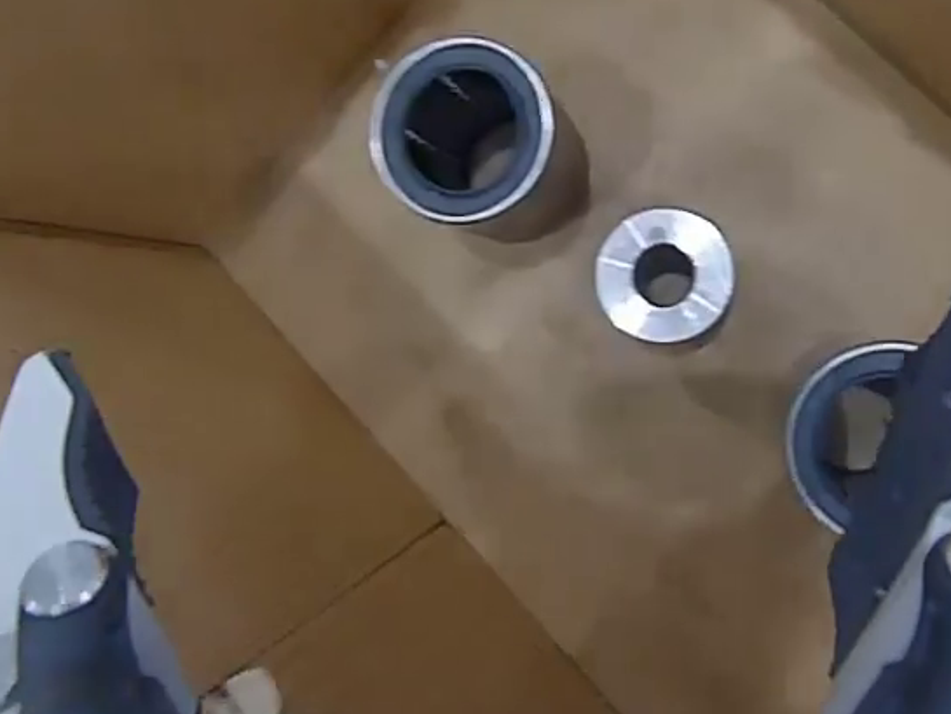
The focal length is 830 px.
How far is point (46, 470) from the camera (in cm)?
9.1
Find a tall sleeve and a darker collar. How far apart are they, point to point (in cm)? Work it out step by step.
Tall sleeve: pixel (524, 192), depth ≈ 22.2 cm
Darker collar: pixel (801, 447), depth ≈ 20.8 cm
Offset across the image ≈ 9.7 cm
Depth offset = 22.2 - 20.8 = 1.4 cm
Distance = √(offset across the image² + depth offset²) = √(9.7² + 1.4²) = 9.8 cm
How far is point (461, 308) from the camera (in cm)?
29.9
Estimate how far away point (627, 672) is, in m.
0.28
